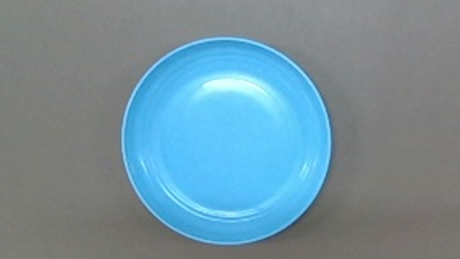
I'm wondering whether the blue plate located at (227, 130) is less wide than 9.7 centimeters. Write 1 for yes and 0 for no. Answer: 0
